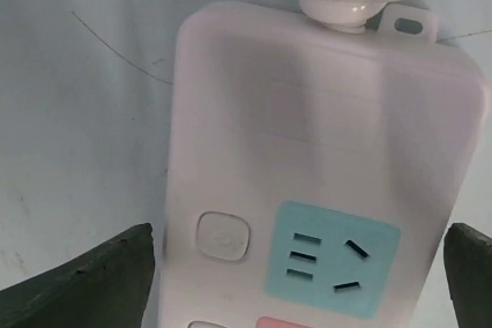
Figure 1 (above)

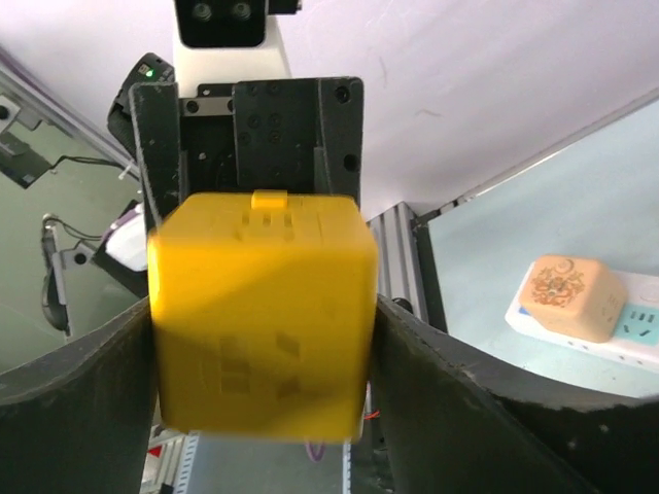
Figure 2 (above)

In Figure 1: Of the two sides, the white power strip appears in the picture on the right.
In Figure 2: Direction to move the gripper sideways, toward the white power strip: right.
